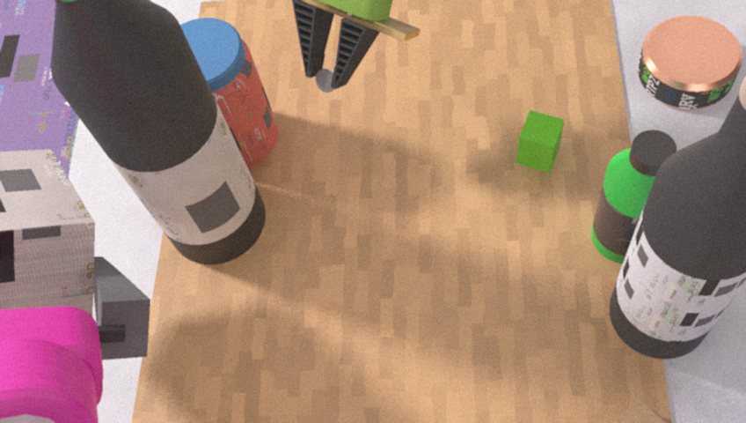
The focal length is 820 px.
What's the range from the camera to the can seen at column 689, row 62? 71.5 cm
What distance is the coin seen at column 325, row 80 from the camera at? 66.4 cm
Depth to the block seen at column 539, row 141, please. 68.2 cm
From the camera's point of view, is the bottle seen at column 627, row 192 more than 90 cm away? no
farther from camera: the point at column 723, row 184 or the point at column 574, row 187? the point at column 574, row 187
